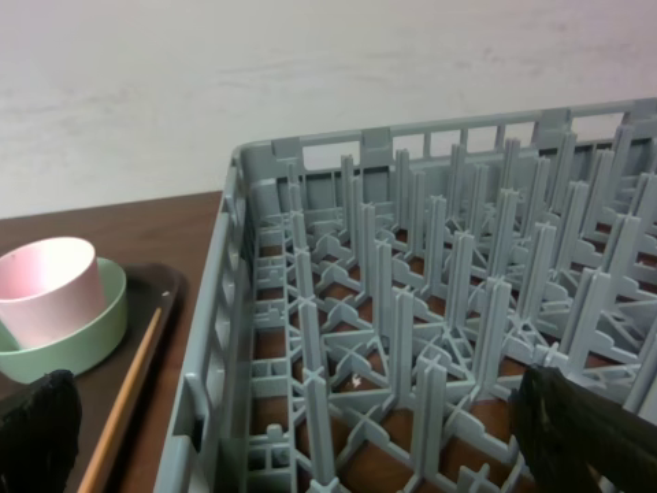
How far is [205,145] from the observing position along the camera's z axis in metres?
0.570

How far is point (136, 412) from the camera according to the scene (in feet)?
0.948

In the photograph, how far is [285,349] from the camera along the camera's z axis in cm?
32.4

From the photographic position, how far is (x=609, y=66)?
596 millimetres

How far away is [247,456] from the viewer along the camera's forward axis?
9.61 inches

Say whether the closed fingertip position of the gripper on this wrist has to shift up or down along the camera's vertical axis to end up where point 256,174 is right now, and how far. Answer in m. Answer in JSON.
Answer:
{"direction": "up", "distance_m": 0.110}

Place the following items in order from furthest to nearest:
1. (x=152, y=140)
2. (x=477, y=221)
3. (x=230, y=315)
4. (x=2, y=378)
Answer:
(x=152, y=140) > (x=477, y=221) > (x=2, y=378) > (x=230, y=315)

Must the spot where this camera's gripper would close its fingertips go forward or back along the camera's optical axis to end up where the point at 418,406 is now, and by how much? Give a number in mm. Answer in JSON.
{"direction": "forward", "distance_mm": 133}

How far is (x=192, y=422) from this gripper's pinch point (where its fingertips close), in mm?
108

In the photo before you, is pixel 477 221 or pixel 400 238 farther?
pixel 400 238

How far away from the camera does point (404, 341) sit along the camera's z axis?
0.264 m

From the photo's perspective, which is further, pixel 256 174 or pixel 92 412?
pixel 256 174

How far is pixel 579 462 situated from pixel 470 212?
0.369m

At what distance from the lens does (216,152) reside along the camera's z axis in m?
0.577

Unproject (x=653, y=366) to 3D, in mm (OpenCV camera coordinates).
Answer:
(165, 61, 240)

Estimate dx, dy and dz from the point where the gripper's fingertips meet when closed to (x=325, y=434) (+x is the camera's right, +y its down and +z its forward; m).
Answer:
(0.007, 0.056, 0.121)

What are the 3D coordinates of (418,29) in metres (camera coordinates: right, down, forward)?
(0.106, -0.260, 0.539)

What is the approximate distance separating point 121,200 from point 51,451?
56.9cm

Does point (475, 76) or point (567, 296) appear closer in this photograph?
point (567, 296)

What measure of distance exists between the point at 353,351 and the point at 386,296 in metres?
0.044

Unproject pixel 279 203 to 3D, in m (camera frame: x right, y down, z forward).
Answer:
(-0.054, -0.047, 0.483)

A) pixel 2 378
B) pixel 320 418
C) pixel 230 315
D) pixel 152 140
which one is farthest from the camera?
pixel 152 140

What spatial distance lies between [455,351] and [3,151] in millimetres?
586

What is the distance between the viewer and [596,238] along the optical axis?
0.429 meters

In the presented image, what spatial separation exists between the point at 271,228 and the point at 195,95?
0.207 metres

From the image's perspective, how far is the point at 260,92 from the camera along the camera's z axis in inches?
21.57

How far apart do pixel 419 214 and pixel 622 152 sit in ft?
0.667
